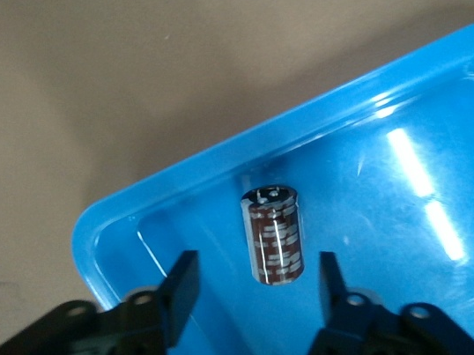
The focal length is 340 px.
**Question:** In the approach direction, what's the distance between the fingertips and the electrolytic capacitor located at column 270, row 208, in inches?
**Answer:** 0.2 in

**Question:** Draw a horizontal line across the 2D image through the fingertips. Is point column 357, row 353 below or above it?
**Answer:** below

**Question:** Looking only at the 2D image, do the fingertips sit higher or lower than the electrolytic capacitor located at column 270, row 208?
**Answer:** lower

